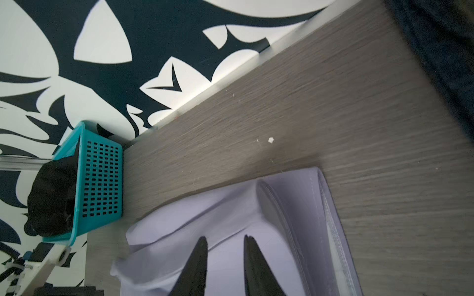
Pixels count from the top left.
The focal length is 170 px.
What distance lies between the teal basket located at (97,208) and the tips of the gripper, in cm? 42.8
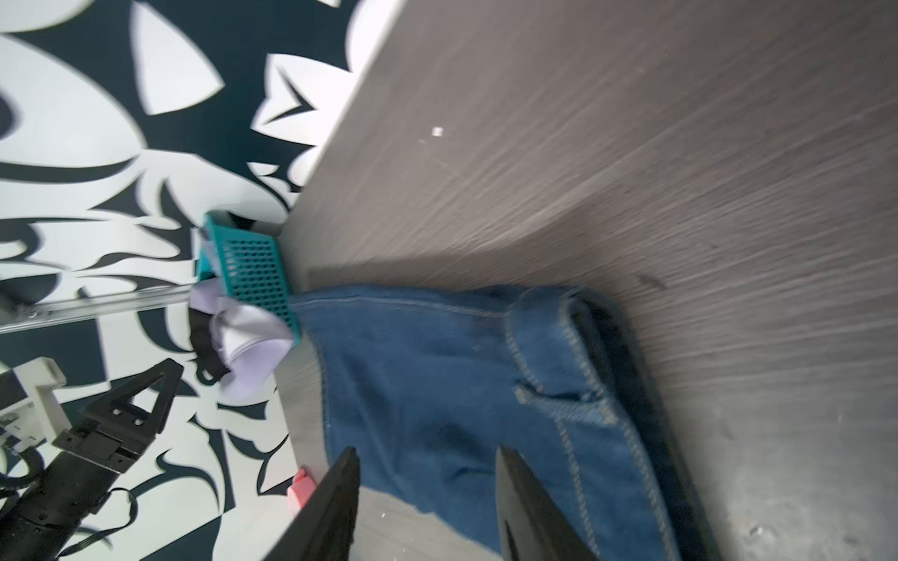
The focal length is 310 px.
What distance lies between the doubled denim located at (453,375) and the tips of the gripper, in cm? 15.5
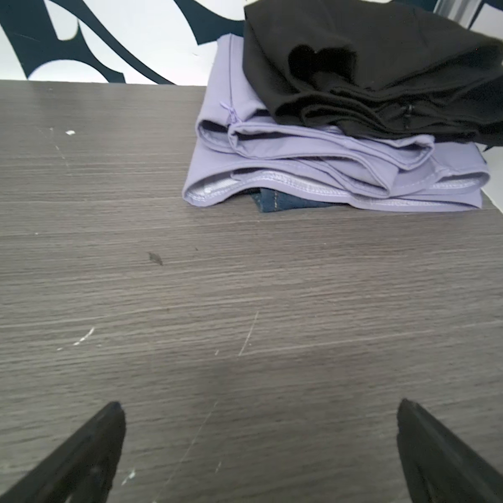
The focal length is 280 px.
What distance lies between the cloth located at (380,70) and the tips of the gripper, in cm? 23.1
